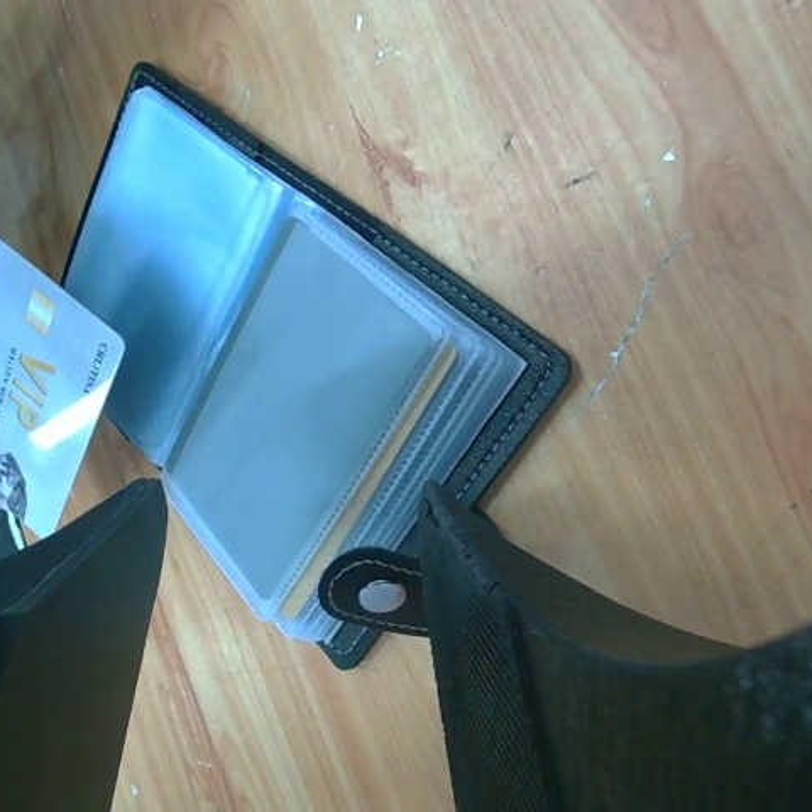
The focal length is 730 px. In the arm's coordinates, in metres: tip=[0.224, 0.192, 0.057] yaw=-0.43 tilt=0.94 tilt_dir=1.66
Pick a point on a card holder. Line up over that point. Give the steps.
Card holder: pixel (202, 202)
Going straight down, the gripper lands at: (355, 476)
Error right in the picture ≈ -0.053 m
Error up in the picture ≈ 0.070 m
Picture right, in the arm's axes = (cos(yaw), sin(yaw)) = (cos(-0.43), sin(-0.43)) = (0.909, -0.417)
Picture up, in the arm's axes = (-sin(yaw), cos(yaw)) = (0.417, 0.909)
Move = error right · picture right + error up · picture up = -0.053 · (0.909, -0.417) + 0.070 · (0.417, 0.909) = (-0.019, 0.086) m
Target = tip + move = (0.224, 0.192) + (-0.019, 0.086) = (0.205, 0.278) m
Distance to move = √((-0.019)² + 0.086²) = 0.088 m
Lined up before the move (within 0.02 m)? 0.088 ≥ 0.02, so no
